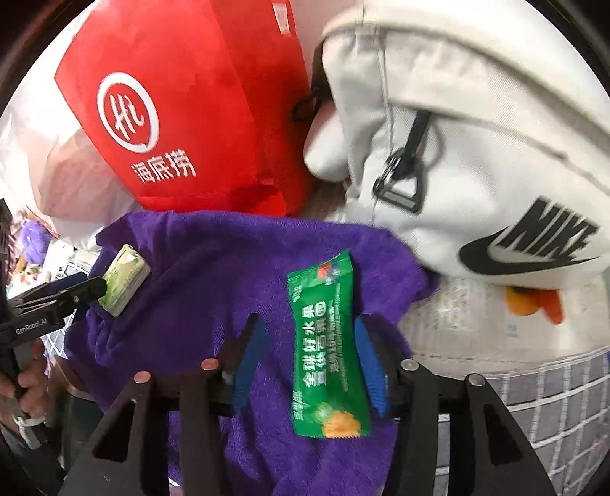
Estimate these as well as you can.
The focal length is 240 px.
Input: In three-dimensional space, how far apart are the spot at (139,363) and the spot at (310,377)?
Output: about 16.6 centimeters
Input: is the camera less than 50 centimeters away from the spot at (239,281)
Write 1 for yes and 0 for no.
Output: 1
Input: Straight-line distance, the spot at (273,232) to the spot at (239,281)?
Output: about 5.2 centimeters
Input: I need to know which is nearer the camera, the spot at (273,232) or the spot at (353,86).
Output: the spot at (353,86)
